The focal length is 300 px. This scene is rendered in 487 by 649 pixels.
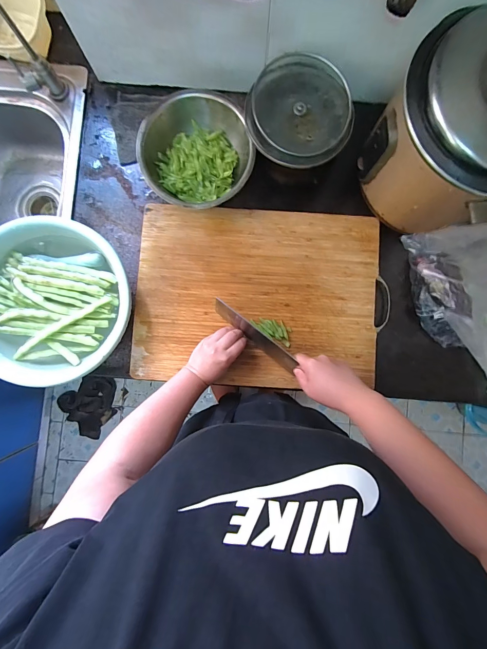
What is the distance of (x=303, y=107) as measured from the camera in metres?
0.514

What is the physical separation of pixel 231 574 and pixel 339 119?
0.626 metres

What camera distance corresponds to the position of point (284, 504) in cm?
23.7

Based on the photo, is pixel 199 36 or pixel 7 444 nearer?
pixel 199 36

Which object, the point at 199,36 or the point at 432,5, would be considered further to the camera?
the point at 199,36

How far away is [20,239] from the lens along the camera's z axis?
51.8 centimetres

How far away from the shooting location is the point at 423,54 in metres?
0.393

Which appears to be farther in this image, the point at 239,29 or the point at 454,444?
the point at 454,444

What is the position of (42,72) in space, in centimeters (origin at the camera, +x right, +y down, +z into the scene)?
(-36.9, -46.4, 55.9)

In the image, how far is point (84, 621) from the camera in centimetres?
17.9

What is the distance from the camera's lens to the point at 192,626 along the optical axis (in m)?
0.174

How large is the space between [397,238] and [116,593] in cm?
64.1

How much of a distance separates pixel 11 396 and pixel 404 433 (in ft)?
4.116

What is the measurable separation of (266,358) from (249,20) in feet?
1.788

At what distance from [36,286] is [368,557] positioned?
59.1 cm

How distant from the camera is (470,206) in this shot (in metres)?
0.421

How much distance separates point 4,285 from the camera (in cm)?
52.3

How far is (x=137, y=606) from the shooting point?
18.1 centimetres

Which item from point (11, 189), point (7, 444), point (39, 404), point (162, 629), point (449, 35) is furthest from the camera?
point (39, 404)

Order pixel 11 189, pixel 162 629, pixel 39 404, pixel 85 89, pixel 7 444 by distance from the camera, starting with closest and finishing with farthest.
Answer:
1. pixel 162 629
2. pixel 85 89
3. pixel 11 189
4. pixel 7 444
5. pixel 39 404

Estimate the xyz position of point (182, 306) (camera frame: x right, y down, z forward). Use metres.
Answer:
(-0.113, -0.034, 0.564)

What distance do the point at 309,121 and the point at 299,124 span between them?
0.061 ft

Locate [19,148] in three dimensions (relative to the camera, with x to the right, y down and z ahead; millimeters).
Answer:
(-561, -441, 759)
